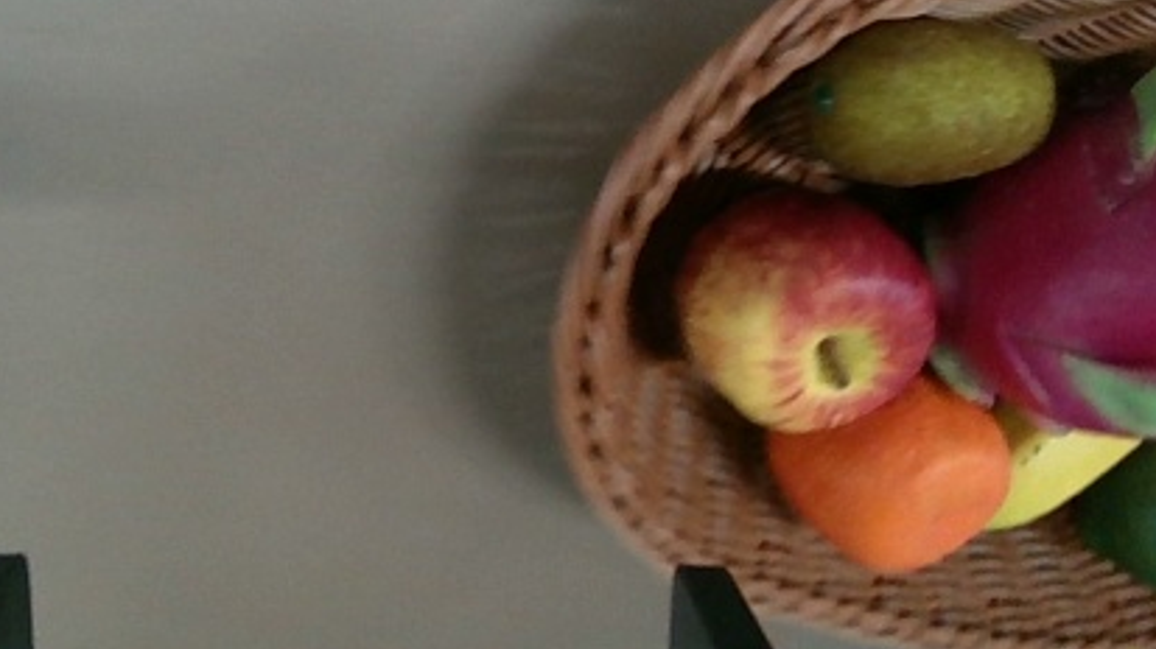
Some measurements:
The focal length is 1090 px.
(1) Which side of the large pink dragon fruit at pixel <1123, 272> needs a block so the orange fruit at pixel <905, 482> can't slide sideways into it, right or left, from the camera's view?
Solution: left
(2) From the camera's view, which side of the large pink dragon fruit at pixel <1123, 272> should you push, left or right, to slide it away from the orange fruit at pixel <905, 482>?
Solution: left
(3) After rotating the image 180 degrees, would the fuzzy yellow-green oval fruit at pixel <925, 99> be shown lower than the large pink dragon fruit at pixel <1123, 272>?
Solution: yes
